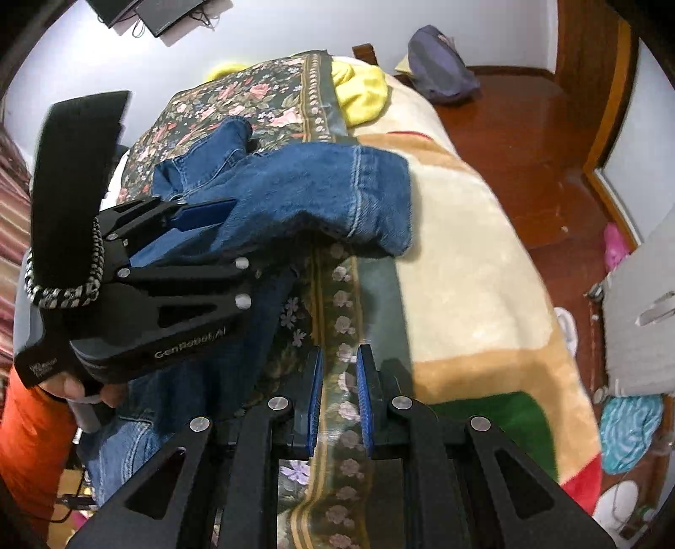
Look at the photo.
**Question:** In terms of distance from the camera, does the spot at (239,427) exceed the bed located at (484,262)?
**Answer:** nope

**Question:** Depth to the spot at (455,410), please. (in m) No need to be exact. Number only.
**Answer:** 0.13

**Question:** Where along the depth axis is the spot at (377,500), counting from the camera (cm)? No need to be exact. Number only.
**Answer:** 11

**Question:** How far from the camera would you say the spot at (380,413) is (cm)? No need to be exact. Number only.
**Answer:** 8

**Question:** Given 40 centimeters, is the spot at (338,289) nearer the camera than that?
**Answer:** yep

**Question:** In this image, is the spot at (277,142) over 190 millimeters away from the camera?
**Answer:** yep

